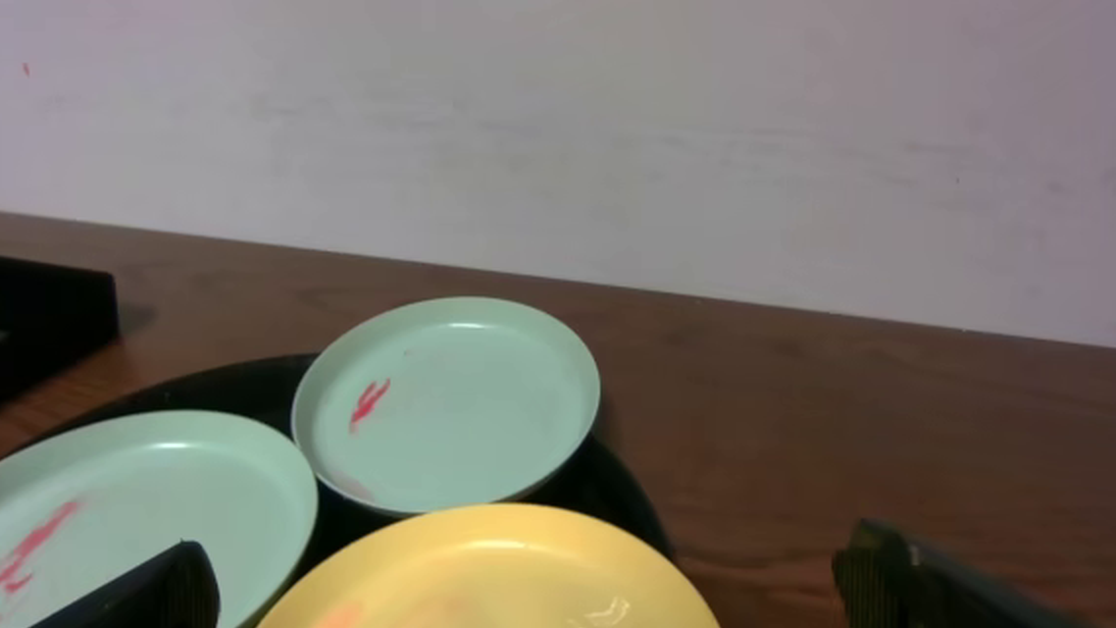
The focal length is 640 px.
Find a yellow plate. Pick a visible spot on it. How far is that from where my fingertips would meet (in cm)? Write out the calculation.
Where the fingertips would meet: at (508, 584), depth ≈ 9.5 cm
Yellow plate: at (497, 605), depth ≈ 27.3 cm
Forward = object depth - fingertip depth = 27.3 - 9.5 = 17.8 cm
Right of the fingertips ≈ -0.5 cm
Down from the fingertips ≈ 7.5 cm
Total distance = √(forward² + right² + down²) = √(17.8² + (-0.5)² + 7.5²) = 19.3 cm
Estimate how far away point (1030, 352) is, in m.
0.516
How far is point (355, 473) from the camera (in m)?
0.352
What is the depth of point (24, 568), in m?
0.292
